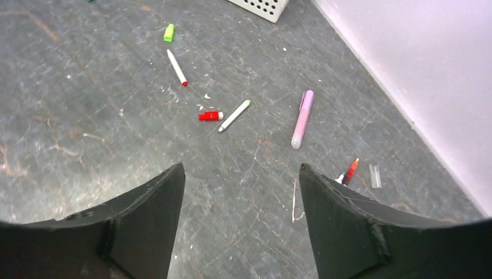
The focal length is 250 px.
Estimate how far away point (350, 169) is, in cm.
44.0
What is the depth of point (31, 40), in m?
0.42
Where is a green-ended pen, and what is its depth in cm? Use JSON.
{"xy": [234, 115], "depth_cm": 43.4}
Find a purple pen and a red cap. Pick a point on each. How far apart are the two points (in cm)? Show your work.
Purple pen: pixel (303, 118), depth: about 44.4 cm
Red cap: pixel (210, 116), depth: about 41.9 cm
Gap across the image: about 16.1 cm
Depth gap = 44.4 - 41.9 = 2.5 cm
Total distance = sqrt(gap across the image^2 + depth gap^2) = sqrt(16.1^2 + 2.5^2) = 16.3 cm
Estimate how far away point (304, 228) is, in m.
0.39
